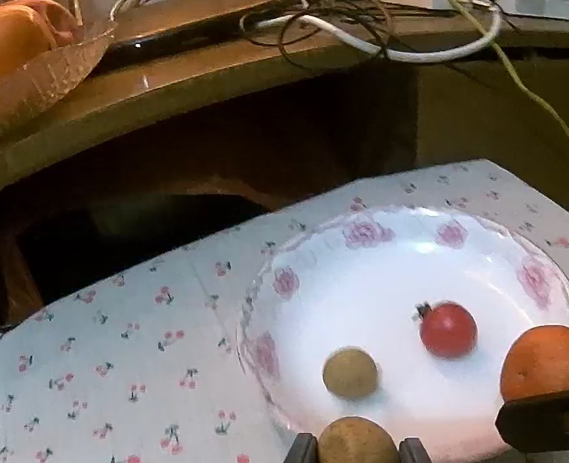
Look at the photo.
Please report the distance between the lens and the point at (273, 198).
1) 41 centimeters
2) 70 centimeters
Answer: 1) 41 centimeters
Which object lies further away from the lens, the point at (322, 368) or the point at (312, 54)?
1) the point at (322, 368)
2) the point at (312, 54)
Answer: 2) the point at (312, 54)
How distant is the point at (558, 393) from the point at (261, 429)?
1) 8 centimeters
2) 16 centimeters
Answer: 2) 16 centimeters
